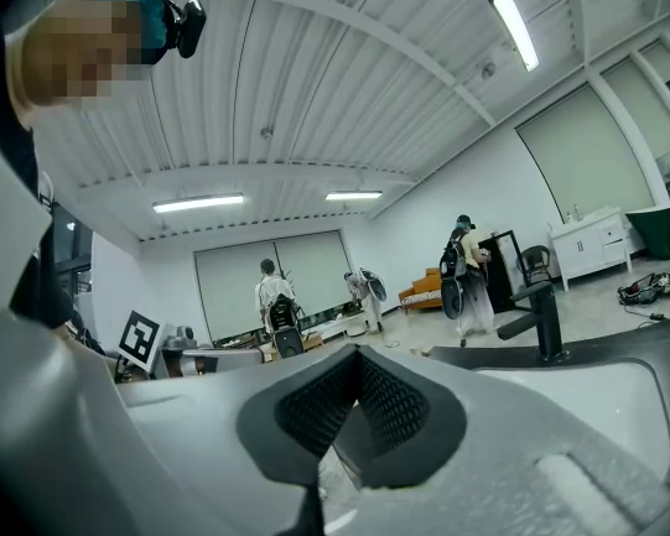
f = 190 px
> Depth estimate for the person at (471,276), please.
approx. 1.71 meters
> For this image, determine the depth of point (463,213).
approx. 2.85 meters
> Not the pixel distance, the real one: how far is the person at (471,276) from point (387,110)?
approx. 2.15 meters
